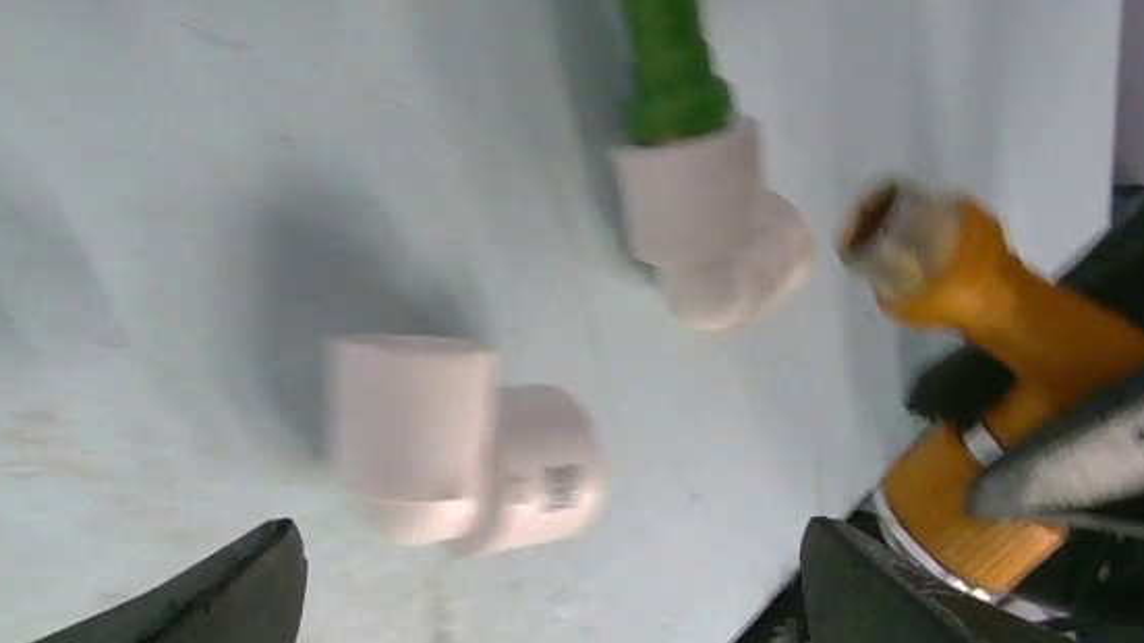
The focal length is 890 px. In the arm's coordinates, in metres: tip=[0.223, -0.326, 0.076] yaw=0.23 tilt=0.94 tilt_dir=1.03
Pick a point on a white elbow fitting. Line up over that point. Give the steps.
White elbow fitting: pixel (718, 231)
Where the gripper would land: (424, 484)
Error right in the image ≈ 0.089 m
Error up in the image ≈ 0.045 m
Image right, in the arm's axes = (cos(yaw), sin(yaw)) = (cos(0.23), sin(0.23)) = (0.974, 0.228)
Image up, in the arm's axes = (-sin(yaw), cos(yaw)) = (-0.228, 0.974)
Move = error right × image right + error up × image up = 0.089 × (0.974, 0.228) + 0.045 × (-0.228, 0.974) = (0.076, 0.064) m
Goal = tip + move = (0.223, -0.326) + (0.076, 0.064) = (0.299, -0.262) m
Length of the move = √(0.076² + 0.064²) = 0.099 m
Already lined up (within 0.02 m)? 0.099 ≥ 0.02, so no
